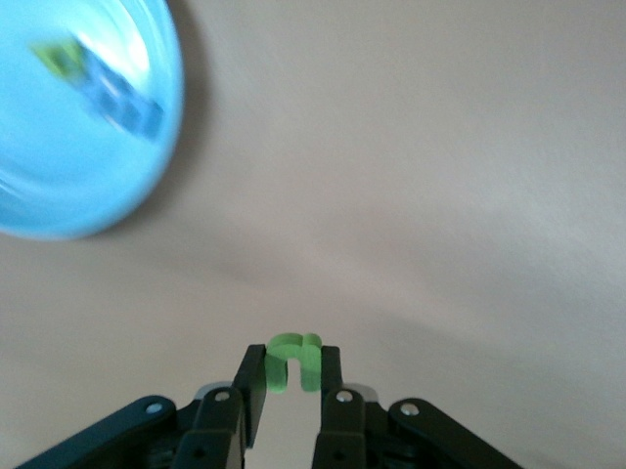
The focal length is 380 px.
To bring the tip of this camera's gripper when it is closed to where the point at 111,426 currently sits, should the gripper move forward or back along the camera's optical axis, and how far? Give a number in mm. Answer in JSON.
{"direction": "back", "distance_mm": 63}

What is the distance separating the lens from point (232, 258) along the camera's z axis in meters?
0.259

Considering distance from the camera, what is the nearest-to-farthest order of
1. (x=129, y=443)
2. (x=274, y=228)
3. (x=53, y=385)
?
(x=129, y=443) → (x=274, y=228) → (x=53, y=385)

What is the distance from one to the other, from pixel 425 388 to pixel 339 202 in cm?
14.8

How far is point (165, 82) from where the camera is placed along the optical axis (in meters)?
0.222

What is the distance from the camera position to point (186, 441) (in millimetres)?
90

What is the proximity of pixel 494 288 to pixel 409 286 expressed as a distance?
5.7cm

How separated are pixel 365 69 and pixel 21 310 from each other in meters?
0.297

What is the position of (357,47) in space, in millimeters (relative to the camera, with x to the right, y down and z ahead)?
(25, -115, 225)

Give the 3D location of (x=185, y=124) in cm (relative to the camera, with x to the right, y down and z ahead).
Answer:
(-8.4, -7.3, 24.1)

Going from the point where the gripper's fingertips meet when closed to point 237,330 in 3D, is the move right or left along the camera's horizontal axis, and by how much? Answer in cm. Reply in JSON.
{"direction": "left", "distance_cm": 4.6}

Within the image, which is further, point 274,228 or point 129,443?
point 274,228

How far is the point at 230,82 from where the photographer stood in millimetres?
234

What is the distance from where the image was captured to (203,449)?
0.086m

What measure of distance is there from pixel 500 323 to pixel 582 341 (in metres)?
0.058

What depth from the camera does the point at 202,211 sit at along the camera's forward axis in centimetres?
25.3

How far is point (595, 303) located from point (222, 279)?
252mm

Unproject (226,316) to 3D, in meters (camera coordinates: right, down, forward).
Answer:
(-0.064, 0.055, 0.269)

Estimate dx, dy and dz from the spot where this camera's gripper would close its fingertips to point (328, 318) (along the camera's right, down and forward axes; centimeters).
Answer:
(1.9, -0.7, 10.0)

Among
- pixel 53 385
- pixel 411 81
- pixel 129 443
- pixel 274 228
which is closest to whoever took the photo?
pixel 129 443

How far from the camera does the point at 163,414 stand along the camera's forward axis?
10.7 centimetres

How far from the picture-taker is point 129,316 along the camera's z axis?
27.4cm

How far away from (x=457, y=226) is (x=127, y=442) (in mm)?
213

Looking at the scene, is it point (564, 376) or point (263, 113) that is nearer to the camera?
point (263, 113)

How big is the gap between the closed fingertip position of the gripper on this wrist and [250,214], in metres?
0.122

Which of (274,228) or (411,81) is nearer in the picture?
(411,81)

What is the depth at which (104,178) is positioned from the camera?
0.241 m
